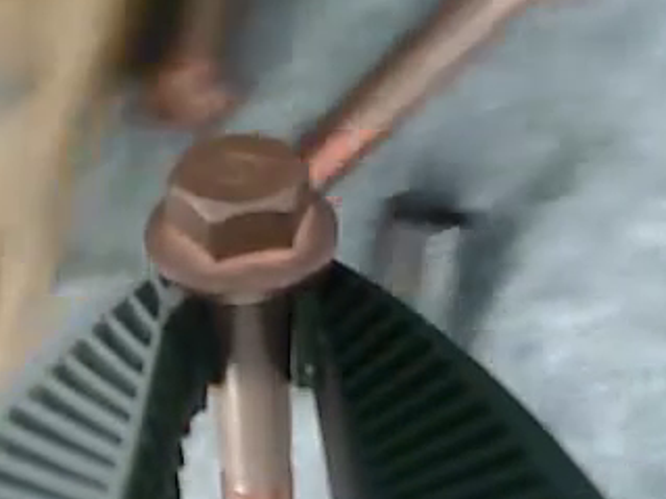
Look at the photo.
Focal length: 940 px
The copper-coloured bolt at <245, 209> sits 98 mm from the camera.
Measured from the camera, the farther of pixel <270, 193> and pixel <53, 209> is pixel <53, 209>.
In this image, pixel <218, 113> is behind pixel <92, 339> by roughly 56 mm.
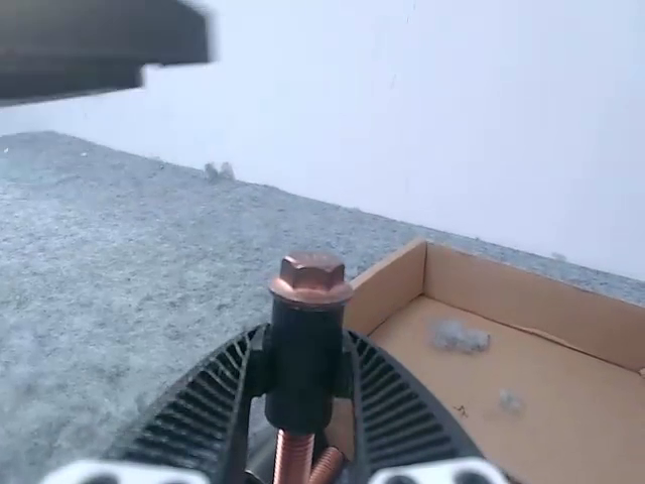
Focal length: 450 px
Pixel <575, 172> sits 372 mm from the camera.
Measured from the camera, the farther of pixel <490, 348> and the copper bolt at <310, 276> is pixel <490, 348>.
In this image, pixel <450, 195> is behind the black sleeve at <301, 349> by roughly 314 mm.
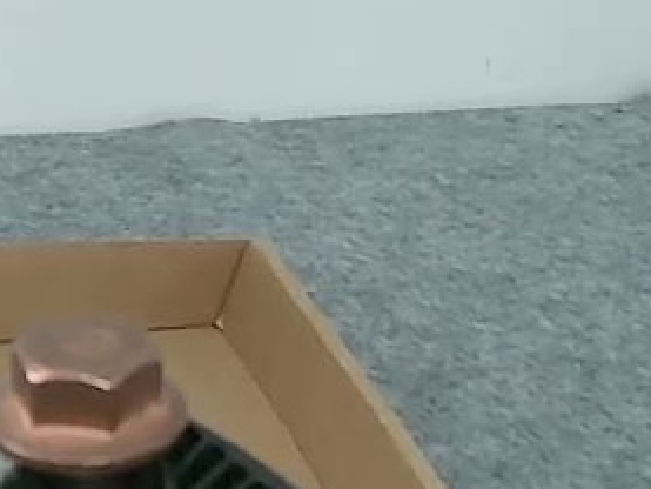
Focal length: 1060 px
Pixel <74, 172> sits 458 mm from the camera.
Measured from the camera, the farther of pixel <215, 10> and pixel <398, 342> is pixel <215, 10>.
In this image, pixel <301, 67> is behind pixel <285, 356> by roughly 202 mm.
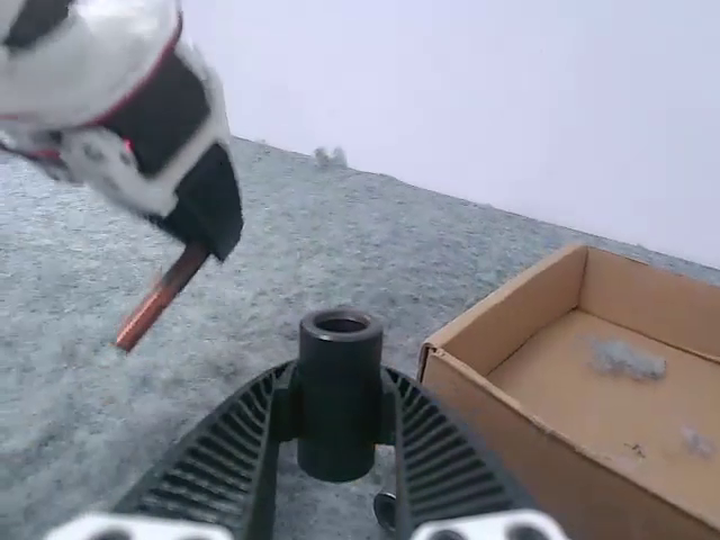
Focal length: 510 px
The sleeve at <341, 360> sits 106 mm from the camera.
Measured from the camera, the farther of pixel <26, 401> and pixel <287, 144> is pixel <287, 144>.
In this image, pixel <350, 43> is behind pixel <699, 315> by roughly 213 mm.
